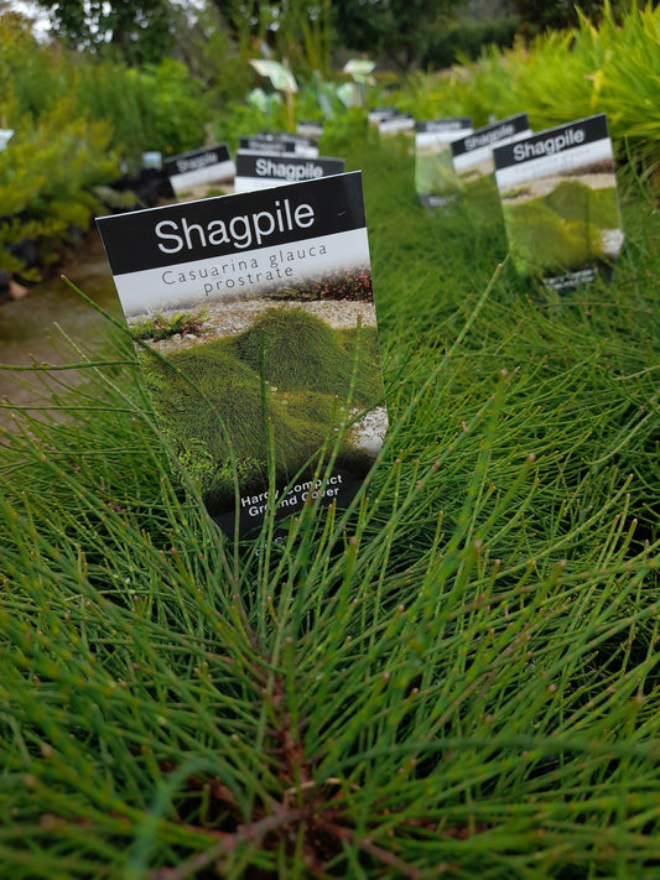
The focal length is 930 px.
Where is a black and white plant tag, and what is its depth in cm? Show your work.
Pixel: (259, 340)
Edge pixels: (227, 197), (296, 509)
Apparent span = √((296 − 227)² + (509 − 197)²) = 320 px
Real span ≈ 10.7 cm
Distance = focal length × real span ÷ apparent span = 930 × 10.7 ÷ 320 = 31.1 cm
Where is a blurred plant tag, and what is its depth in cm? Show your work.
Pixel: (280, 168)
Edge pixels: (237, 172), (343, 165)
Apparent span = √((343 − 237)² + (172 − 165)²) = 106 px
Real span ≈ 7.0 cm
Distance = focal length × real span ÷ apparent span = 930 × 7.0 ÷ 106 = 61.4 cm
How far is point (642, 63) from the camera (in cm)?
55.1
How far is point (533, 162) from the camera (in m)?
0.521
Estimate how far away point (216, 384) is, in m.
0.310
